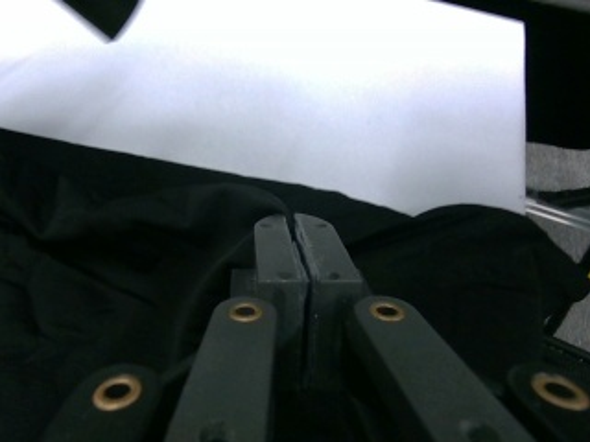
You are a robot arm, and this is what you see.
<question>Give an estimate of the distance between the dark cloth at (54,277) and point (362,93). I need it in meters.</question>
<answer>~0.212 m</answer>
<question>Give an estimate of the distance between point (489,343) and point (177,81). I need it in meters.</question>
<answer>~0.217 m</answer>
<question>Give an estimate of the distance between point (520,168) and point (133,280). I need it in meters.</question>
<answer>~0.223 m</answer>
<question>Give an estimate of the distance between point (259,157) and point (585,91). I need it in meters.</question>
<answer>~1.151 m</answer>
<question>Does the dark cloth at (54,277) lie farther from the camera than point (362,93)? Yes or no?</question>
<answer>No</answer>
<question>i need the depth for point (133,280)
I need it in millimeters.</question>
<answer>~146 mm</answer>
